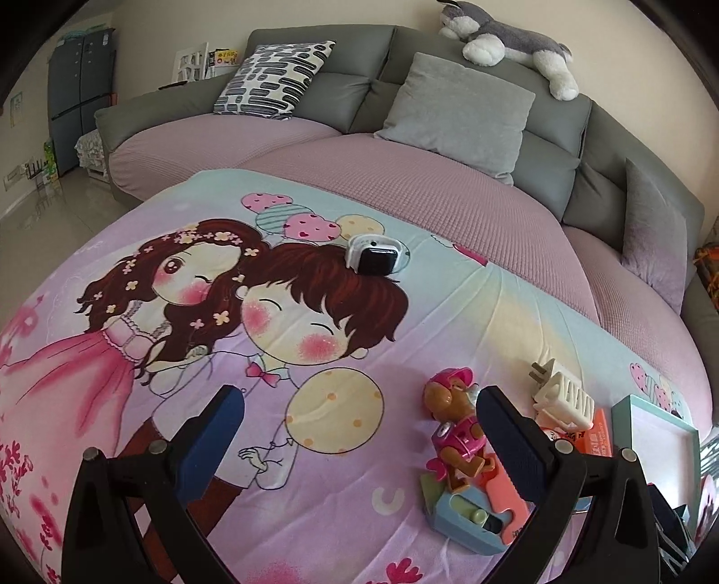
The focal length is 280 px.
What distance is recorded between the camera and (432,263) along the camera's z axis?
0.294 meters

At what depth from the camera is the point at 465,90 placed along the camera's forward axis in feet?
1.824

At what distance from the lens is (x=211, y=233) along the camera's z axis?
25.5cm

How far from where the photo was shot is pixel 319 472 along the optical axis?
0.144 metres

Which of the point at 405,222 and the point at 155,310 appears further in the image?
the point at 405,222

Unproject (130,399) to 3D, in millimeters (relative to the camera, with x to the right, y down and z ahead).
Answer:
(-160, 63, 137)

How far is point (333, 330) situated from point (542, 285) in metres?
0.332

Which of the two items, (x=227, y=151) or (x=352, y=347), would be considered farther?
(x=227, y=151)

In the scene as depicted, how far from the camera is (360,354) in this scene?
0.662ft

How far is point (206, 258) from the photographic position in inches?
9.09

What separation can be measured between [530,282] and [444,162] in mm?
401

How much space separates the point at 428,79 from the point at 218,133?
626mm

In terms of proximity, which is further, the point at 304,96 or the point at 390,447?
the point at 304,96

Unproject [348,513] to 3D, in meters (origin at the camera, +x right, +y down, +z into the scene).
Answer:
(-0.006, 0.118, 0.128)

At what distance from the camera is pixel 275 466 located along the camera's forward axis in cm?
14.0

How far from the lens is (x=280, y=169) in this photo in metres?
0.435

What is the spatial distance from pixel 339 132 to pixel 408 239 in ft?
2.435

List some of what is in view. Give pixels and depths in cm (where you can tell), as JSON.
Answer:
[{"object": "plush husky", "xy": [508, 35]}, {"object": "white smartwatch", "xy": [375, 256], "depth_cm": 25.1}]
